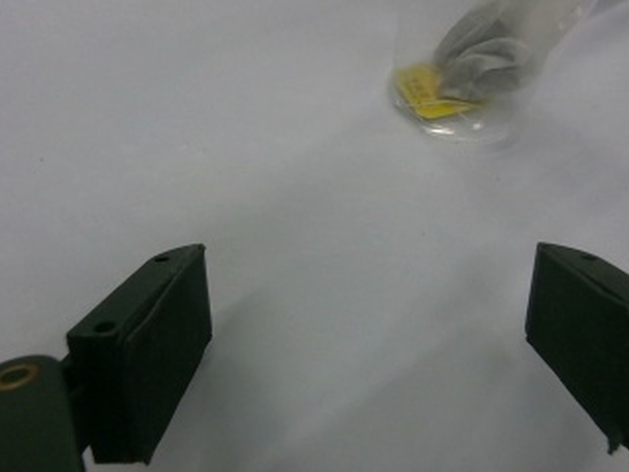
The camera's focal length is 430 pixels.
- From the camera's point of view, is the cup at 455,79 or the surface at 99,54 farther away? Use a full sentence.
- Out of the surface at 99,54 and the cup at 455,79, the one further from the camera is the surface at 99,54.
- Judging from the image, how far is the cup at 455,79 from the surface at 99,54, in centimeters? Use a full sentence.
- The cup at 455,79 and the surface at 99,54 are 13.5 centimeters apart.
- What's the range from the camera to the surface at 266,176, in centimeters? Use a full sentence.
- The camera is separated from the surface at 266,176 by 13.6 centimeters.
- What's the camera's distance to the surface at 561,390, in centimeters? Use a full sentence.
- Seen from the camera, the surface at 561,390 lies at a depth of 10.2 centimeters.
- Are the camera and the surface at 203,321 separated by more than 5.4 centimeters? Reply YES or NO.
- YES
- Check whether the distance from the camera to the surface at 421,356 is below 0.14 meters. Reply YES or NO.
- YES
